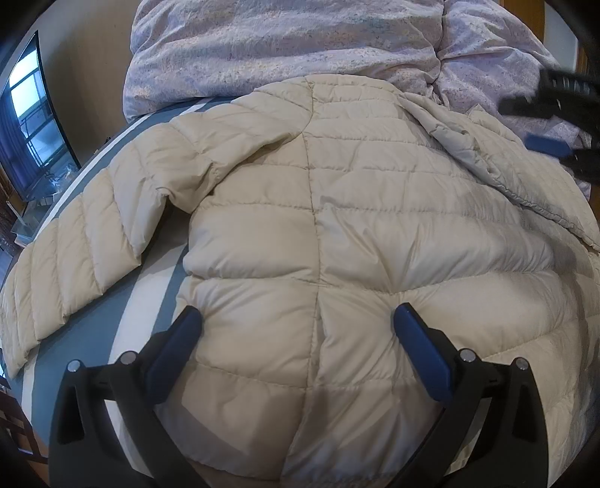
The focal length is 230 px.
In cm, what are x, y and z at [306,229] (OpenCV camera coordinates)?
(0.4, -0.8, 11.4)

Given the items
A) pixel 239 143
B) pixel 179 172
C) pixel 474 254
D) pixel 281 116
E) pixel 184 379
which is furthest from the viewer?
pixel 281 116

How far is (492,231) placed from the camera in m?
0.107

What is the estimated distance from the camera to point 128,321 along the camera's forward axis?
0.358 ft

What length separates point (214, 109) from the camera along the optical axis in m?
0.217

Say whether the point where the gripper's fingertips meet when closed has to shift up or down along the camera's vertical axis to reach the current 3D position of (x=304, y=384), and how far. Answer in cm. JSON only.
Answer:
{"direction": "down", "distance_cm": 1.8}

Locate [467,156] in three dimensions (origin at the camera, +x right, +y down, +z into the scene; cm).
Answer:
(13.4, -7.1, 13.8)

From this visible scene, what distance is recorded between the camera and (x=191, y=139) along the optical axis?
6.25 inches

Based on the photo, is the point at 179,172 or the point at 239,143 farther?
the point at 239,143

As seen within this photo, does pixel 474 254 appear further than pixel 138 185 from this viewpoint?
No

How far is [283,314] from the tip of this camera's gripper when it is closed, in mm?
40

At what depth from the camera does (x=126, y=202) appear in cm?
12.8

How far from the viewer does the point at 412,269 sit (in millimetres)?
101

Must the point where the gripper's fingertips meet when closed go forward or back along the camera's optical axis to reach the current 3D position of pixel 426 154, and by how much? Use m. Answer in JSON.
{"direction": "forward", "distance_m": 0.029}

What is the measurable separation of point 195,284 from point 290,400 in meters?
0.068

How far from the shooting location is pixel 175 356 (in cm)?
7.1

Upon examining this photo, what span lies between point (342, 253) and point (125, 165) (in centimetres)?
20.0

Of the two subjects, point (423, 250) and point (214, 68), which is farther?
point (214, 68)

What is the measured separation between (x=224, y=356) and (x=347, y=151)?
15.4 cm

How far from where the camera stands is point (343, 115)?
0.663ft

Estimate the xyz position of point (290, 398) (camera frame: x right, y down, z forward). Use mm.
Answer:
(-3, 58, 74)

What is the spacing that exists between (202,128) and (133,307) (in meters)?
0.155

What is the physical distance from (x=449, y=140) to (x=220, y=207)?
0.179m

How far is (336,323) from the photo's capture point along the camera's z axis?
0.089 meters

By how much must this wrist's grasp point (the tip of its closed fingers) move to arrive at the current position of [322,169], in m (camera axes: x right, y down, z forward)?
(0.016, -0.085, 0.016)

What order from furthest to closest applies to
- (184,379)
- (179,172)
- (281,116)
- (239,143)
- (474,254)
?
(281,116)
(239,143)
(179,172)
(474,254)
(184,379)

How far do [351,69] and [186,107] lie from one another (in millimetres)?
284
